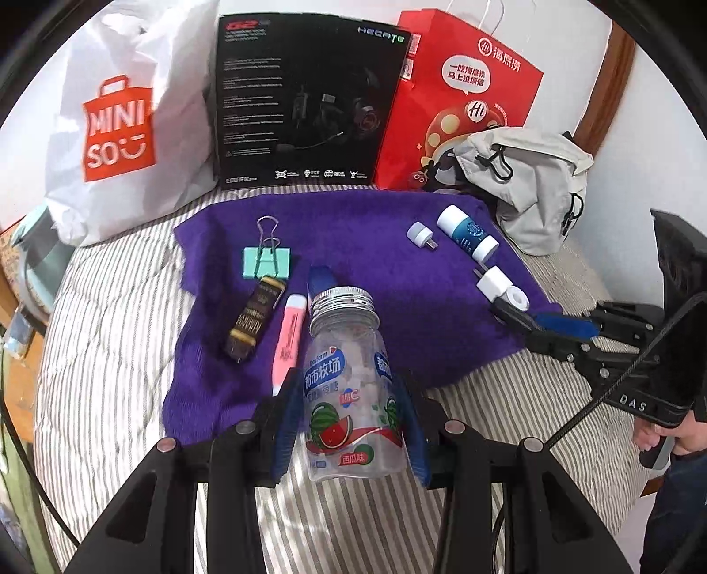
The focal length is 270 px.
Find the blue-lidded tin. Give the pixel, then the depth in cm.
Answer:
(321, 278), 20.0 cm

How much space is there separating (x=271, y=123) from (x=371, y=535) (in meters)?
0.399

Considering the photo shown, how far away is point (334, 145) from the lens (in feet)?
0.979

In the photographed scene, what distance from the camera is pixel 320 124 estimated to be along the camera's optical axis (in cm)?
27.0

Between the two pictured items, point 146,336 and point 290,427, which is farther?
point 146,336

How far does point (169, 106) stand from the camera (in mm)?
154

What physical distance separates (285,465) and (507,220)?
404 millimetres

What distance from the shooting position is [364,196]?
0.935ft

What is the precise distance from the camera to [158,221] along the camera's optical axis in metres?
0.261

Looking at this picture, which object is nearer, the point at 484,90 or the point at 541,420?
the point at 541,420

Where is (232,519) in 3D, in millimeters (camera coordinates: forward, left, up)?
(41, 26, -47)

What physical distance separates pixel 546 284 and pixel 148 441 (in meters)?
0.490

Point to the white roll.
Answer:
(517, 300)

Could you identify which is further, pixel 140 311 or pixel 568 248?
pixel 568 248

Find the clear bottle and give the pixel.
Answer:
(354, 389)

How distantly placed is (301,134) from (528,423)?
0.396m

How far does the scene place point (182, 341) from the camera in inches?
5.93

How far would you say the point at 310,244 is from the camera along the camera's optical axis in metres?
0.267

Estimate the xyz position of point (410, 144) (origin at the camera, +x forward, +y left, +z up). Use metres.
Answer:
(0.300, -0.079, 0.210)

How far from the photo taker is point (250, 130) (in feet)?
0.822
